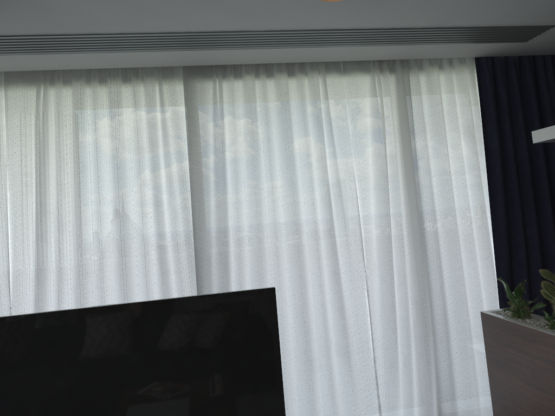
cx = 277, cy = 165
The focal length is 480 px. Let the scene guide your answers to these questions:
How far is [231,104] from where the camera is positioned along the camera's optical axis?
10.4 ft

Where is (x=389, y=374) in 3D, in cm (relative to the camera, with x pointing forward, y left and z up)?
(313, -73, -137)

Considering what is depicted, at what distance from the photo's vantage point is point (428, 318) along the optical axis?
3186 mm

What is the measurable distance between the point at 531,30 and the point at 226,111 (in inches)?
77.6

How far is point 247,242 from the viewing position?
3127 mm

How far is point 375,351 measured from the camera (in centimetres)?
314

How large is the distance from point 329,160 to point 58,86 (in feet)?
5.95

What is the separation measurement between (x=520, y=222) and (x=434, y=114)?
3.12 feet

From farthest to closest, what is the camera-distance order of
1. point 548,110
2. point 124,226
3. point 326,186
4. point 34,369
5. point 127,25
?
point 548,110 > point 326,186 > point 124,226 > point 127,25 > point 34,369

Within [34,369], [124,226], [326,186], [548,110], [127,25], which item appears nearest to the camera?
[34,369]

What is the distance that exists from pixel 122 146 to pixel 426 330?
232 cm

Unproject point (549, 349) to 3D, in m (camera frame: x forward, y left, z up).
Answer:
(2.02, -1.15, -0.78)

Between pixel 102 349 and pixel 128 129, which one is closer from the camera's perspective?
pixel 102 349

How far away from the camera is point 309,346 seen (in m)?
3.03

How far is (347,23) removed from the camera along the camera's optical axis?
2.59 meters

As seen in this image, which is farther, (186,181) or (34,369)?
(186,181)

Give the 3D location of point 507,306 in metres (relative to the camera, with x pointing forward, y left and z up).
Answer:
(3.25, -1.56, -0.96)

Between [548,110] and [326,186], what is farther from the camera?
[548,110]

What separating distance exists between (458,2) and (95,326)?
223 cm

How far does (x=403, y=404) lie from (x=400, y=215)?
1235 mm

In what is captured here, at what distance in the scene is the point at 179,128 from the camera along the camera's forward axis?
3117mm

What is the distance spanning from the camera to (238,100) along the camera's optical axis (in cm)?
322

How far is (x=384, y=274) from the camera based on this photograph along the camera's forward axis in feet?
10.5
